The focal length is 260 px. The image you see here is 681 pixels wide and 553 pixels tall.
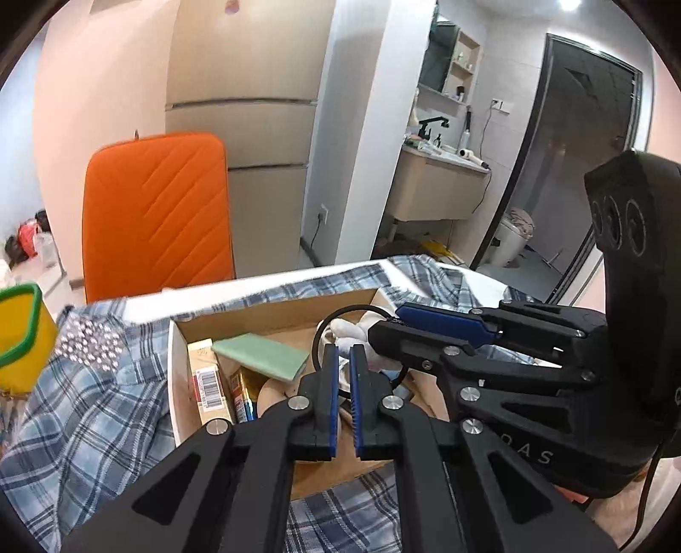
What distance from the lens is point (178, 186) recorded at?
1.274 ft

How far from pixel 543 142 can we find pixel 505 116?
146.5cm

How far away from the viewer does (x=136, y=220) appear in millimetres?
389

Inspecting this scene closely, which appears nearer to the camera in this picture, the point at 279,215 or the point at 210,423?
the point at 210,423

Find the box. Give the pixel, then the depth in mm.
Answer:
(273, 317), 272 mm

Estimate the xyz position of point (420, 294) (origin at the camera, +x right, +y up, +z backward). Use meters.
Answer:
(0.128, -0.017, -0.400)

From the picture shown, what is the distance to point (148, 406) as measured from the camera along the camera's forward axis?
6.80 inches

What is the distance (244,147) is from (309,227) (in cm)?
86.7

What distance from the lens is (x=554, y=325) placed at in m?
0.10

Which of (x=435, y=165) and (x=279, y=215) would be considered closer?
(x=279, y=215)

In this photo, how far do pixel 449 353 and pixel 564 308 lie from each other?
9.9 centimetres

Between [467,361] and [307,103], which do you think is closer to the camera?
[467,361]

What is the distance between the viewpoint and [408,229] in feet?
6.96

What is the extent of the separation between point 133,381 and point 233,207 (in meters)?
0.80

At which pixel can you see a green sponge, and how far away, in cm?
(262, 355), 19.7 cm

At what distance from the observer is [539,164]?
221.6cm

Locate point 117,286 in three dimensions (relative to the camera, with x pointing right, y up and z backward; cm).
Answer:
(-49.3, -0.6, -42.5)

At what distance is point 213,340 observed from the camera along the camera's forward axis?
0.829ft

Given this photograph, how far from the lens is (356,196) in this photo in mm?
1182

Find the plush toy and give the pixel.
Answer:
(353,330)
